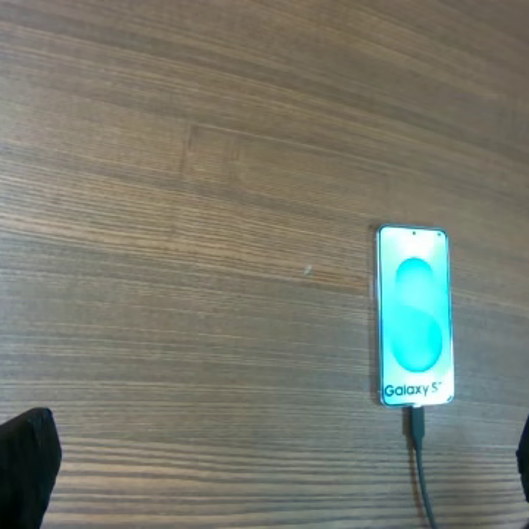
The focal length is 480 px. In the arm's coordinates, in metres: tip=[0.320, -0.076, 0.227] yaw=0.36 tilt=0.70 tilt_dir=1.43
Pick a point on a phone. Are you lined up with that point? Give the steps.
Phone: pixel (415, 307)
Where the gripper would land if lowered vertically: (156, 363)
Error right in the picture ≈ 0.203 m
Error up in the picture ≈ 0.042 m
Picture right, in the arm's axes = (cos(yaw), sin(yaw)) = (cos(0.36), sin(0.36)) = (0.936, 0.352)
Picture up, in the arm's axes = (-sin(yaw), cos(yaw)) = (-0.352, 0.936)
Move = error right × picture right + error up × picture up = 0.203 × (0.936, 0.352) + 0.042 × (-0.352, 0.936) = (0.175, 0.111) m
Goal = tip + move = (0.320, -0.076) + (0.175, 0.111) = (0.495, 0.035) m
Distance to move = √(0.175² + 0.111²) = 0.207 m
Lined up (within 0.02 m)? 0.207 ≥ 0.02, so no
